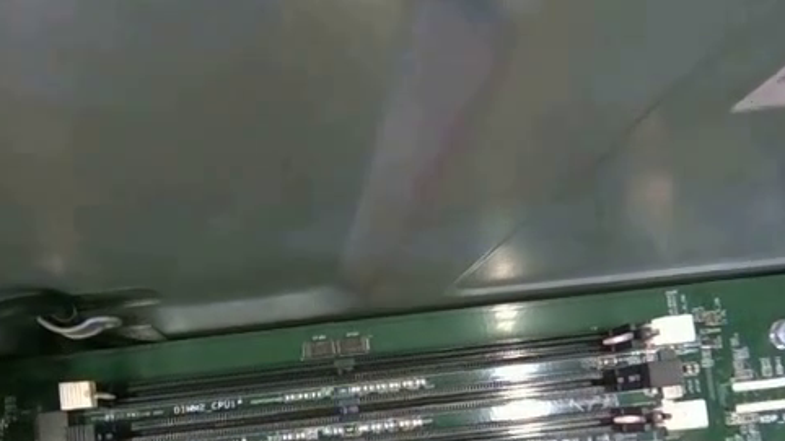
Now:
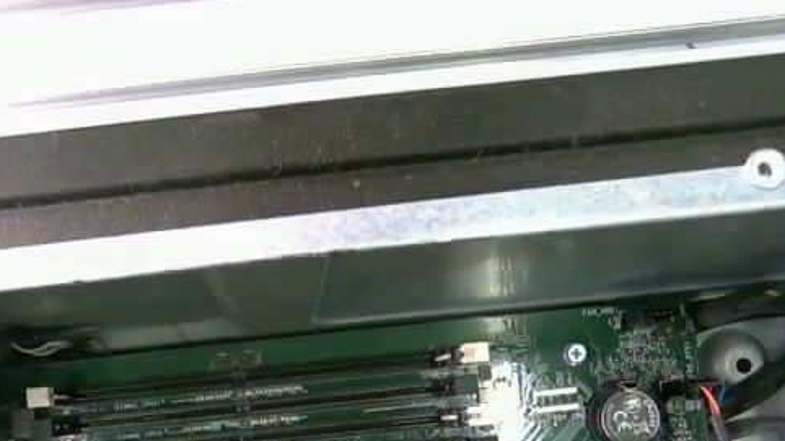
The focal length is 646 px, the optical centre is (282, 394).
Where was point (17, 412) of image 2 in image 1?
[44, 417]
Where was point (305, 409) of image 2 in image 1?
[431, 410]
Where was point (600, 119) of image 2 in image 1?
out of view
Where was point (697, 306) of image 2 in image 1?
out of view
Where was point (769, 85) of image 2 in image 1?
out of view
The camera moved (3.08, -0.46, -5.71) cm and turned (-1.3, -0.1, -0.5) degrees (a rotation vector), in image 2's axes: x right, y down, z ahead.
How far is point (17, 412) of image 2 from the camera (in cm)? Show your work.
Match in image 1: (44, 417)
Lens distortion: small
With the camera's turn undone = (44, 417) rotated by (1.3, 0.1, 0.5) degrees = (45, 400)
Shift in x = 45 - 17 = 28 px
Pixels from centre = 45 - 282 = -237 px
Depth = (focal length * move right - pixels from centre * move ahead) / shift = (646 * 3.08 - (-237) * (-5.71)) / 28 = (1989.68 - 1353.27) / 28 = 636.41 / 28 = 22.7 cm
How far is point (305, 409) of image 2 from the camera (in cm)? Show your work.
Match in image 1: (431, 410)
Lens distortion: small
With the camera's turn undone = (431, 410) rotated by (1.3, 0.1, 0.5) degrees = (432, 397)
Shift in x = 432 - 305 = 127 px
Pixels from centre = 432 - 282 = 150 px
Depth = (focal length * move right - pixels from centre * move ahead) / shift = (646 * 3.08 - 150 * (-5.71)) / 127 = (1989.68 - (-856.5)) / 127 = 2846.18 / 127 = 22.4 cm
